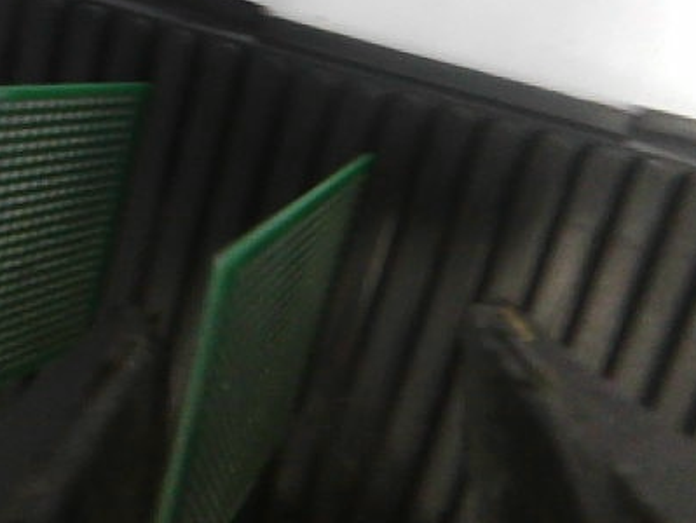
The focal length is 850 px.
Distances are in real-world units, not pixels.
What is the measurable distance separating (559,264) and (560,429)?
0.265ft

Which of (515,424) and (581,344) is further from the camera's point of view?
(581,344)

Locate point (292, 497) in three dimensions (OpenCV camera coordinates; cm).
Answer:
(-1.2, 4.9, 18.7)

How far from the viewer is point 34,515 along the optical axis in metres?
0.074

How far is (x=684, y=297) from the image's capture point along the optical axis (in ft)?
0.544

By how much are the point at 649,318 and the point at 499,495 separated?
0.074m

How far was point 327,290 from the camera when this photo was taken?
171mm

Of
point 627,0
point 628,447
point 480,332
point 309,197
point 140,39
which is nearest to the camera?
point 628,447

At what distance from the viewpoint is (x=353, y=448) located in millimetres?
182

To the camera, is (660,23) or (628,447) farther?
(660,23)

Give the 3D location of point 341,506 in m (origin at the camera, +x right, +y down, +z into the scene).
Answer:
(-0.002, 0.051, 0.186)

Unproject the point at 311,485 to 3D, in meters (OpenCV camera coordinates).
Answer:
(-0.008, 0.046, 0.186)

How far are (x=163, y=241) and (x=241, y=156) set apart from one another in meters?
0.025

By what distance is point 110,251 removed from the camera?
6.92 inches

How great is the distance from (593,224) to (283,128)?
0.202 ft

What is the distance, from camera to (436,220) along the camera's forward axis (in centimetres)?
16.7

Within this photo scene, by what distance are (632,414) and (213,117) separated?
0.102 metres

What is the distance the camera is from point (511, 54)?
19.1 centimetres

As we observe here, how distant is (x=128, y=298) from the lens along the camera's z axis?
178 mm

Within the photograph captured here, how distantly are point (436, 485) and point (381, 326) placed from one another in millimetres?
35

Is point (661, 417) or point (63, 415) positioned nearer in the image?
point (63, 415)

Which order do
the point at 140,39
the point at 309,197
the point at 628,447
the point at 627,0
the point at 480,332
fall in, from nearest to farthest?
the point at 628,447
the point at 480,332
the point at 309,197
the point at 140,39
the point at 627,0

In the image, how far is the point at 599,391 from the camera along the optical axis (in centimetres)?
9.6
